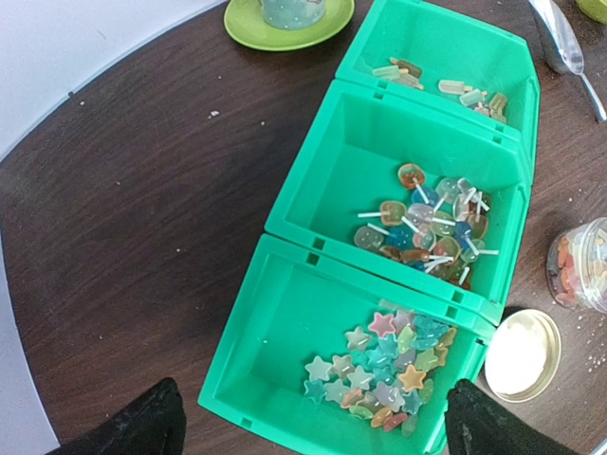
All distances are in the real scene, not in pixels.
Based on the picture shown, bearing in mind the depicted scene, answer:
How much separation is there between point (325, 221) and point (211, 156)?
128 millimetres

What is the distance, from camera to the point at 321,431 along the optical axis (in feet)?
0.619

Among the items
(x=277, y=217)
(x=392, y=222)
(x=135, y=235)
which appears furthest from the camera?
(x=135, y=235)

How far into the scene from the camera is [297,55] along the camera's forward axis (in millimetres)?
307

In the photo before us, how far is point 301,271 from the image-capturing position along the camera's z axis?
26.1cm

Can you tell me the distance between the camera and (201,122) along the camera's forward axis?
0.300 metres

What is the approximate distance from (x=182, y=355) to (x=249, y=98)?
25.8cm

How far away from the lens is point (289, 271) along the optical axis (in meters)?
0.258

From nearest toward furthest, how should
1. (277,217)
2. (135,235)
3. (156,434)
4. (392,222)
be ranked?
(156,434) < (277,217) < (392,222) < (135,235)

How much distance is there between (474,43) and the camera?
0.753 ft

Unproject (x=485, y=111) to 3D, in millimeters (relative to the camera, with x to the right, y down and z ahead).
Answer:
(169, -122, 264)

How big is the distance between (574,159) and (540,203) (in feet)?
0.272

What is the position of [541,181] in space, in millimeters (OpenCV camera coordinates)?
(232, -56, 263)

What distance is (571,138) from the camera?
267 millimetres

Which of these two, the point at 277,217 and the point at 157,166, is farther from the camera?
the point at 157,166

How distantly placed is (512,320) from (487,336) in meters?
0.075

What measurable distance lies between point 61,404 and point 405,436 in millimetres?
372

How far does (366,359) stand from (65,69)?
519 millimetres

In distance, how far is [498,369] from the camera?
0.234m

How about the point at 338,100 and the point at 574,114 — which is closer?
the point at 338,100

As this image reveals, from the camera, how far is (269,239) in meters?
0.192

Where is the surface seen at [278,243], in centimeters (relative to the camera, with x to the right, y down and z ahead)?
(-2.0, 0.4, 19.1)
